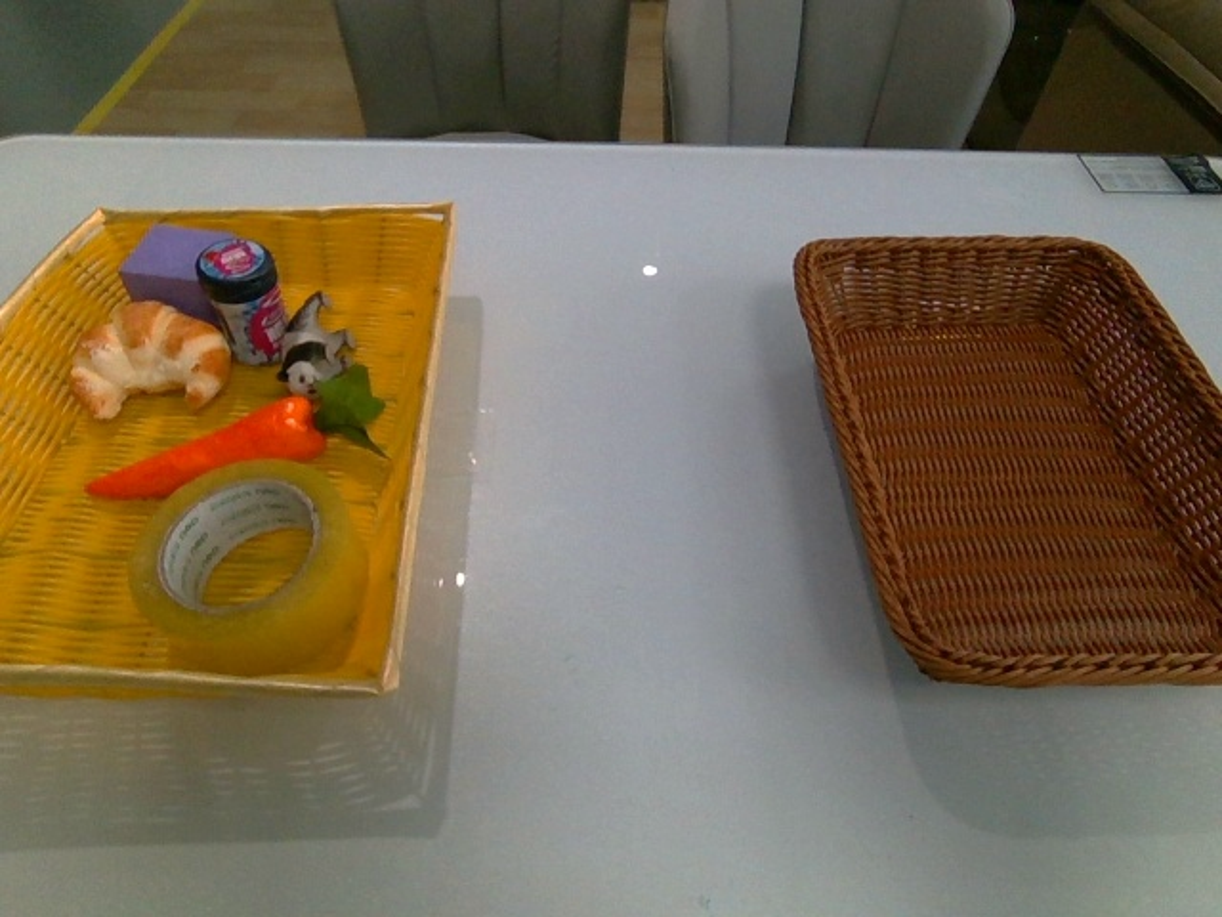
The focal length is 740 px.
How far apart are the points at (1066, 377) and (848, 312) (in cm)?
16.5
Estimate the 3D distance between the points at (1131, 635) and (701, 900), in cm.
28.4
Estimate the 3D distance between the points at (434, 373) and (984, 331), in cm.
42.0
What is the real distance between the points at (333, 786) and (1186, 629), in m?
0.481
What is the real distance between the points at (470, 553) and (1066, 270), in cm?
49.9
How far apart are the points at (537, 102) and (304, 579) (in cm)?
113.5
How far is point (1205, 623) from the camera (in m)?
0.429
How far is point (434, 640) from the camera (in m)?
0.435
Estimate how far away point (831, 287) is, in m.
0.567
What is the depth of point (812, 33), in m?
1.084
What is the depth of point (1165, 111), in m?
1.281
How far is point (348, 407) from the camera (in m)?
0.489
